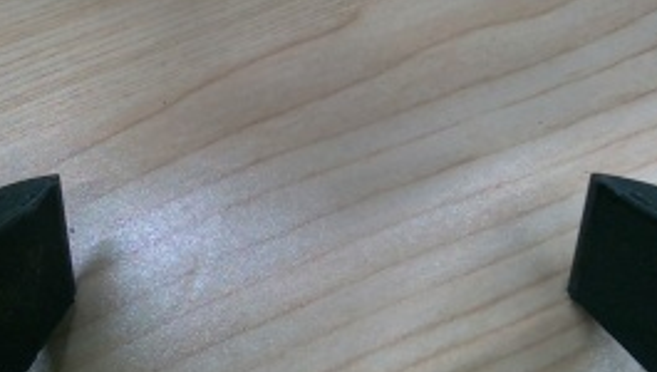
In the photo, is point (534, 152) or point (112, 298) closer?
point (112, 298)

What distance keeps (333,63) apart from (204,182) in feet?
0.159

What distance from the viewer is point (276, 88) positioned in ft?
0.468

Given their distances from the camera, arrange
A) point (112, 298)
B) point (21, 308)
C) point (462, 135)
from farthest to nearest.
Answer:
point (462, 135) → point (112, 298) → point (21, 308)

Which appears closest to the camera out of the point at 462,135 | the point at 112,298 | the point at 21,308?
the point at 21,308

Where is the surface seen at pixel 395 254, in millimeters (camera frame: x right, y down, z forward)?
(15, 16, 129)

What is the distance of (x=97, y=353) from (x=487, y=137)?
107 millimetres

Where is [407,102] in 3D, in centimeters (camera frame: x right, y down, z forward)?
(2.1, -2.2, 14.5)

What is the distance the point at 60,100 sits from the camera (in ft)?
0.441

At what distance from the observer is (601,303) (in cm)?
9.6

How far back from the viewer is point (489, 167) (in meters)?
0.141

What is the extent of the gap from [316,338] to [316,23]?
3.37 inches

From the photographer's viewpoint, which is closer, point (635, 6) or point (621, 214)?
point (621, 214)

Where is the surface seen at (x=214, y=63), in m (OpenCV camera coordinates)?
(-0.031, -0.033, 0.143)

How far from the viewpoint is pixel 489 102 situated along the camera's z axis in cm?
14.8

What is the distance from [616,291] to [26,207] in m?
0.094

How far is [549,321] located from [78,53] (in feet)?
0.446

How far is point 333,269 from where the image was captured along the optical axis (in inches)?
4.97

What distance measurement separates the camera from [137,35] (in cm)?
14.4

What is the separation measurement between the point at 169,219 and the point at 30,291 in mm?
49

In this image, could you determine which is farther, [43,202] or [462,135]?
[462,135]

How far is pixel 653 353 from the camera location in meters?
0.087

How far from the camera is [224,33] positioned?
0.147 meters
